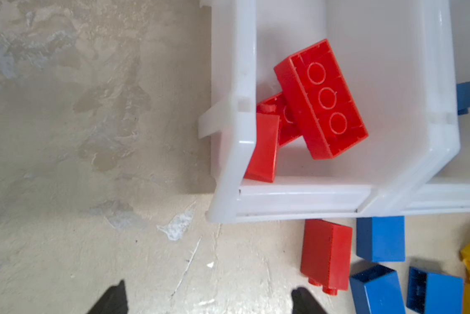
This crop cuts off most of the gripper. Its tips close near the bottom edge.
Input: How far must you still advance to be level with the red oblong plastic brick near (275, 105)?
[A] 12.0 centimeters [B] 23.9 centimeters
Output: [A] 12.0 centimeters
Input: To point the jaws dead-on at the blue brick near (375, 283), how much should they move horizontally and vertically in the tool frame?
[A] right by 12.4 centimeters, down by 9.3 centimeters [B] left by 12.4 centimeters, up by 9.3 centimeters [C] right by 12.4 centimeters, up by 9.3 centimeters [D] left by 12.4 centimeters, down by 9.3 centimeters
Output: [A] right by 12.4 centimeters, down by 9.3 centimeters
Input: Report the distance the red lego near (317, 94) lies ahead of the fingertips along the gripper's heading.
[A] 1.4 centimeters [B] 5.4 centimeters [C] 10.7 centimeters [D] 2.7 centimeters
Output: [C] 10.7 centimeters
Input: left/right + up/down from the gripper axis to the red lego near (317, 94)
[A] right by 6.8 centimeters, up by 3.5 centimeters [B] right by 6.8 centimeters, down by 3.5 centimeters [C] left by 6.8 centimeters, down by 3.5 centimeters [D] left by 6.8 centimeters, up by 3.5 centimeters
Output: [A] right by 6.8 centimeters, up by 3.5 centimeters
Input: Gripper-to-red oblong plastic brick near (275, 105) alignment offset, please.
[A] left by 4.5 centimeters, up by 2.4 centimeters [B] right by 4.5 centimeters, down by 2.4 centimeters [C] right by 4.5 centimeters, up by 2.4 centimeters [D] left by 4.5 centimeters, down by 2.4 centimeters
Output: [C] right by 4.5 centimeters, up by 2.4 centimeters
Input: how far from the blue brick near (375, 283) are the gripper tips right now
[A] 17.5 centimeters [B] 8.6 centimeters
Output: [A] 17.5 centimeters
